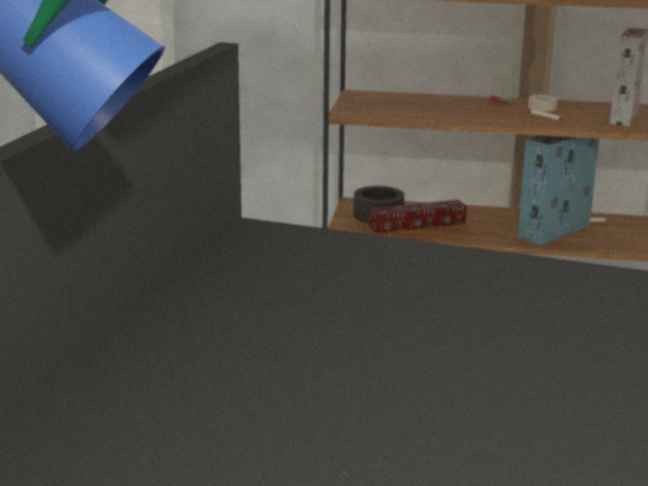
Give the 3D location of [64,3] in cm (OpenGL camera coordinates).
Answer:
(-12.8, 11.8, -53.5)

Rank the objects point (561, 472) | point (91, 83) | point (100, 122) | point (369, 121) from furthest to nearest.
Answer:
point (369, 121) → point (561, 472) → point (100, 122) → point (91, 83)

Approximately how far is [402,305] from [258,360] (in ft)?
0.516

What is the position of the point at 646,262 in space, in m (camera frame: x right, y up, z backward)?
(0.773, -0.048, -2.588)

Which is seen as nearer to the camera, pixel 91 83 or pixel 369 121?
pixel 91 83

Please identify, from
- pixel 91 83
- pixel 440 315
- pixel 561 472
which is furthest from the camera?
pixel 440 315

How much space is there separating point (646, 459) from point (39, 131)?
48.6 cm

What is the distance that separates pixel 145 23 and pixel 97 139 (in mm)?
1649

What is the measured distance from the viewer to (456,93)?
2.506 meters

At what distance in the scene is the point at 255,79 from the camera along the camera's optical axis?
2.568m

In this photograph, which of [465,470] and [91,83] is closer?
[91,83]

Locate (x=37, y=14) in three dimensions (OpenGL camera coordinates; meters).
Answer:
(-0.144, 0.114, -0.542)

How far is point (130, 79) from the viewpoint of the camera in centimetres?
63.3

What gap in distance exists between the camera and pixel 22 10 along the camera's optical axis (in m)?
0.563

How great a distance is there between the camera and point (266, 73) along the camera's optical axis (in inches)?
100.68

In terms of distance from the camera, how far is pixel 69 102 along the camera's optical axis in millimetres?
567

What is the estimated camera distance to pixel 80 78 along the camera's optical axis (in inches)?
22.16

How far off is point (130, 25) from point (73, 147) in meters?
0.073

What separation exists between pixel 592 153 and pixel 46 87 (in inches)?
67.96

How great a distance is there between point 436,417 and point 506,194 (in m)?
1.856

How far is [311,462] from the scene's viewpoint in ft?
2.357

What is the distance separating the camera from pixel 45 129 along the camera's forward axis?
79.5 cm

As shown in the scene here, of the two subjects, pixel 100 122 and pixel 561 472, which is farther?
pixel 561 472
